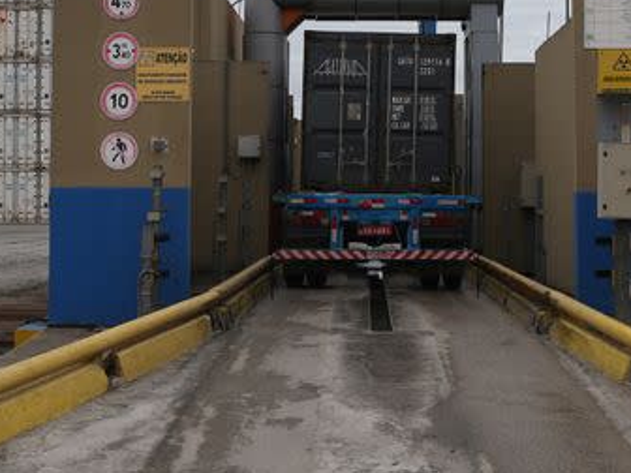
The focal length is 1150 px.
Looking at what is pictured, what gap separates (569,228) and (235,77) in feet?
16.7

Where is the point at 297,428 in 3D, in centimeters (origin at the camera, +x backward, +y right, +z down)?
(-756, -12, 124)

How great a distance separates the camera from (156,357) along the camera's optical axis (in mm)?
9645

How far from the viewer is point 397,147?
54.9 ft

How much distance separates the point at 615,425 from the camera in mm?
7624

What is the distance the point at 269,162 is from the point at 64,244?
4800 mm

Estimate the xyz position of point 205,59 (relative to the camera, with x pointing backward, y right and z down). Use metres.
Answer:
(-14.94, -1.44, -2.33)

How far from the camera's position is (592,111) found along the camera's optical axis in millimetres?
12129

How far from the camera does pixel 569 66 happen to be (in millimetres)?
12406

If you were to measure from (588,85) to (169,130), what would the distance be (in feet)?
14.6

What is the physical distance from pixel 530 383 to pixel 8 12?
37.3 metres

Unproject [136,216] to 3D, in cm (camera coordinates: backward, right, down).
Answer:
(-1193, -186, -21)

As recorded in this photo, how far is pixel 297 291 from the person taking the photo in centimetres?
1608

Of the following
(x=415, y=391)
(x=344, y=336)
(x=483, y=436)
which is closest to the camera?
(x=483, y=436)

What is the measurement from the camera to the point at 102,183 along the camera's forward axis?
11.9 m

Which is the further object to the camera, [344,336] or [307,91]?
[307,91]

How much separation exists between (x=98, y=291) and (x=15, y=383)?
465cm

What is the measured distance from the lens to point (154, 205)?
11431mm

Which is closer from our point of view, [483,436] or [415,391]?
[483,436]

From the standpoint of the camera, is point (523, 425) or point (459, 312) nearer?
point (523, 425)

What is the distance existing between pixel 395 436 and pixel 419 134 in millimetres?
9826

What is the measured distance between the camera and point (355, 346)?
10914 mm

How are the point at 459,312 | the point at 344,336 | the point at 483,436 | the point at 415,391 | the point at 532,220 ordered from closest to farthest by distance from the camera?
the point at 483,436 < the point at 415,391 < the point at 344,336 < the point at 459,312 < the point at 532,220
